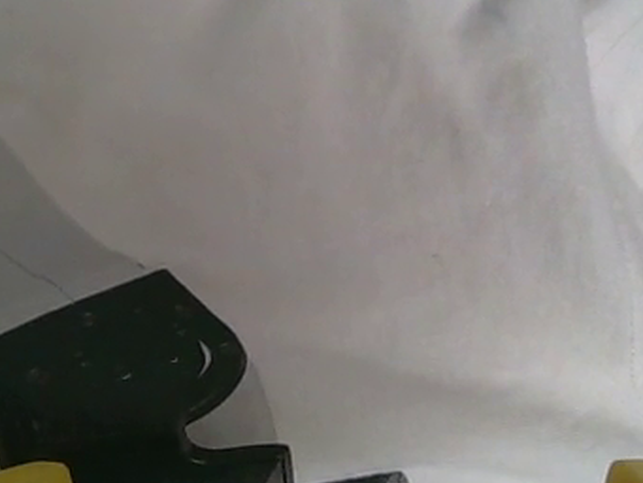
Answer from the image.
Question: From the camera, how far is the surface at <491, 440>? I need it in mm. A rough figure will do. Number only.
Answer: 179

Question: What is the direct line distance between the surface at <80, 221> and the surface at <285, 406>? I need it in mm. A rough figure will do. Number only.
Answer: 59

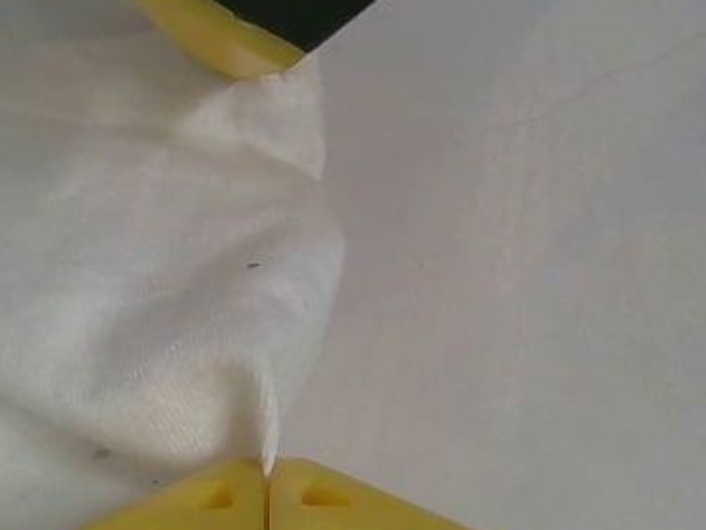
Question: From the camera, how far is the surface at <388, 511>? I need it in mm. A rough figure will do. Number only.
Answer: 79

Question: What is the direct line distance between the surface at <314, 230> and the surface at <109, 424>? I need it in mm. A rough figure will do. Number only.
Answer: 51

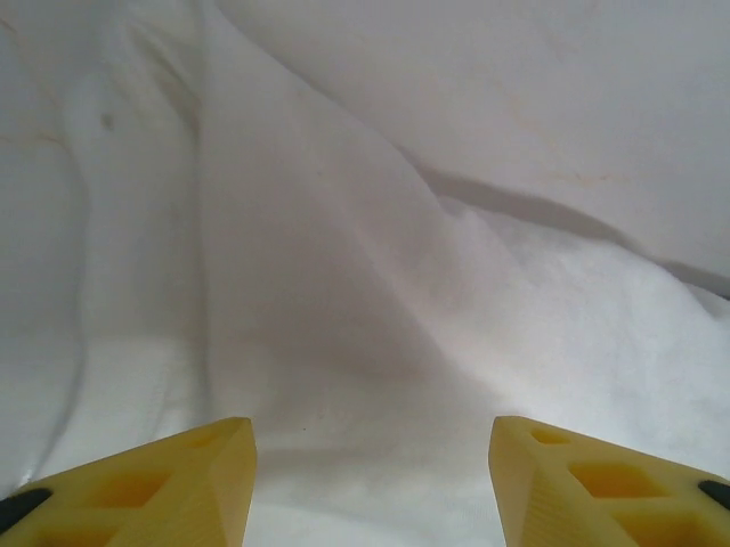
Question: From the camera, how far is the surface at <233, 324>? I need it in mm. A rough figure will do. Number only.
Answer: 123

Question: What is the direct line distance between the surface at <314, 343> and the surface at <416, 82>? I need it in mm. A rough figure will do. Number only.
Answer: 91

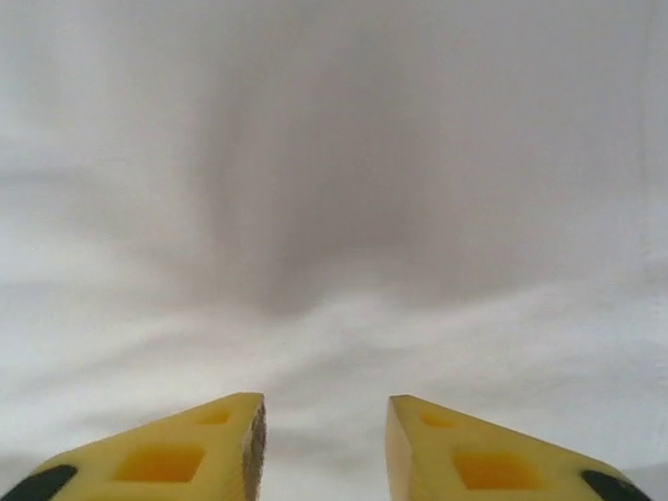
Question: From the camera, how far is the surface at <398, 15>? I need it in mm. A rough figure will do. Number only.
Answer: 95

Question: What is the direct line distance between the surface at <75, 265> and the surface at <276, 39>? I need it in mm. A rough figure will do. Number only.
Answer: 67

